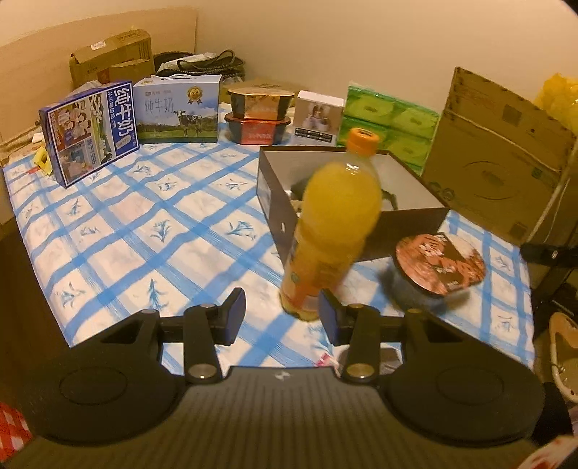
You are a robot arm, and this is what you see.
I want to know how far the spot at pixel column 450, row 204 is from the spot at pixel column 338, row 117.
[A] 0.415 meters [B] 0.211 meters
[A] 0.415 meters
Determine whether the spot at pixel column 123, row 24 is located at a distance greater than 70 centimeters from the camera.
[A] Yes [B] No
[A] Yes
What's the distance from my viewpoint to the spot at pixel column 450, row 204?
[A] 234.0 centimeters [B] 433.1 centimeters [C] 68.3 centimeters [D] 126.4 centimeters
[C] 68.3 centimeters
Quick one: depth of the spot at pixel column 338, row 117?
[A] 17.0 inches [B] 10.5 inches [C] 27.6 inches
[C] 27.6 inches
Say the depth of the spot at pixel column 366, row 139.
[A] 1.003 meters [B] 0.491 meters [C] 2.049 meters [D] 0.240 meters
[D] 0.240 meters
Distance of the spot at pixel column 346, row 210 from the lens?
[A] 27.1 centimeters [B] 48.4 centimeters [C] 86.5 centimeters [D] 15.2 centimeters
[A] 27.1 centimeters
